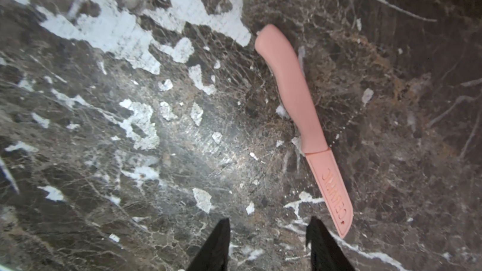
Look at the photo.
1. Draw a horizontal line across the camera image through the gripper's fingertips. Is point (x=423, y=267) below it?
yes
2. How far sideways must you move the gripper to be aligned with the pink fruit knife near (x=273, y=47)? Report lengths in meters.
0.002 m to the right
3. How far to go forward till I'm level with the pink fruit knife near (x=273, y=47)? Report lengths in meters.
0.064 m
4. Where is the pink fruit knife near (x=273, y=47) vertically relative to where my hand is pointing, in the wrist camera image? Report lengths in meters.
0.069 m up
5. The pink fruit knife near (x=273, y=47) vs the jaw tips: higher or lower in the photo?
higher
